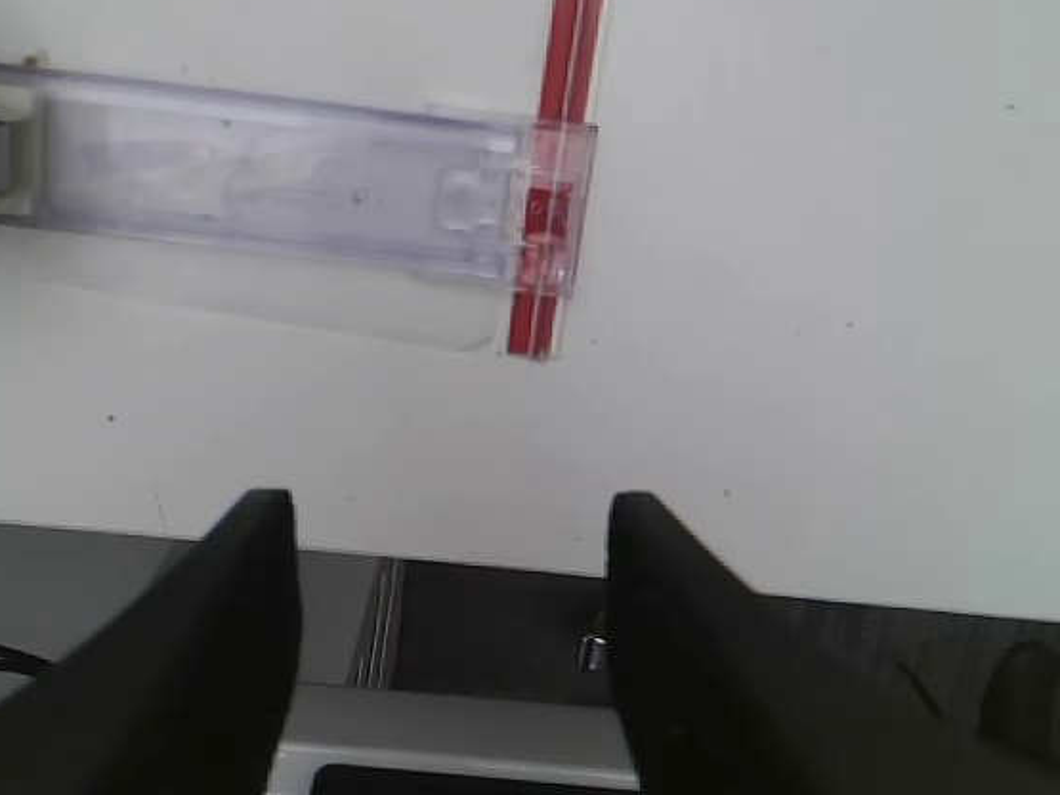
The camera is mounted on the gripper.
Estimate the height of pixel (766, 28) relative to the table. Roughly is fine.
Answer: 0 centimeters
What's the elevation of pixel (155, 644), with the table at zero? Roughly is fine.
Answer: 14 centimeters
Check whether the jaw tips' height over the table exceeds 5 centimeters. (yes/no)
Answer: yes
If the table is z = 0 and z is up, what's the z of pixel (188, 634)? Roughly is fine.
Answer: 13 centimeters
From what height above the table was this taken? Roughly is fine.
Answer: 21 centimeters
